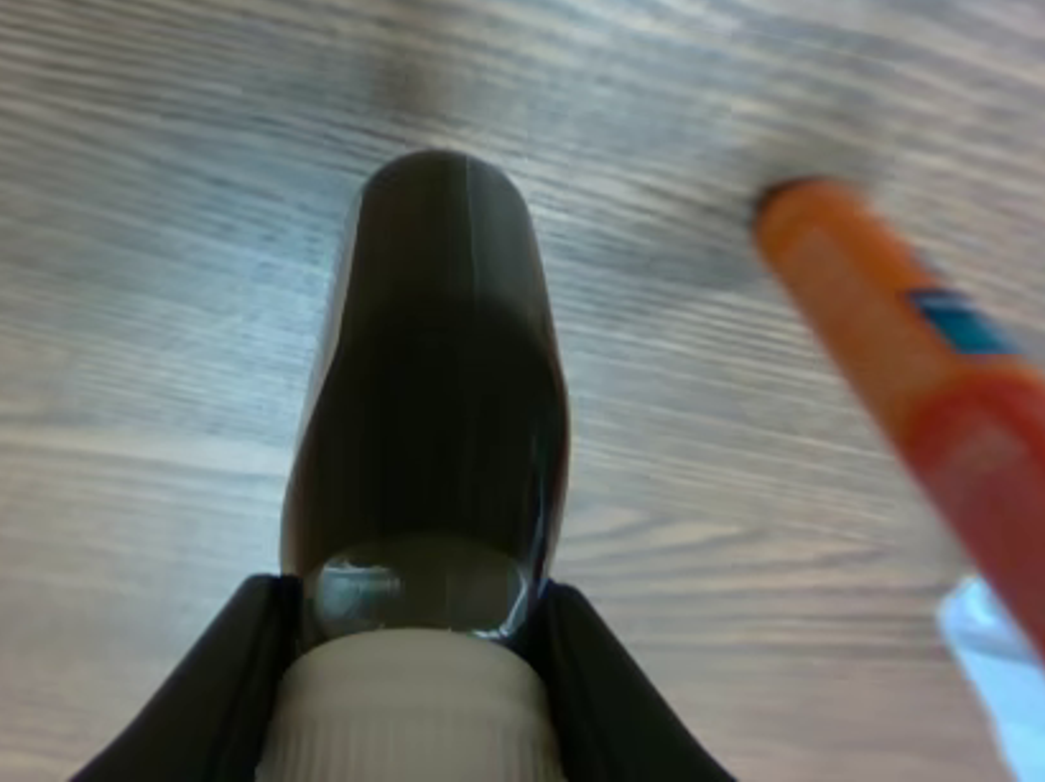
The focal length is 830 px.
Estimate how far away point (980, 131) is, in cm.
19.2
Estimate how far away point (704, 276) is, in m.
0.214
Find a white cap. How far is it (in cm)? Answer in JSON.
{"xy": [409, 704], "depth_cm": 6.8}
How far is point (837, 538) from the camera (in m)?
0.275
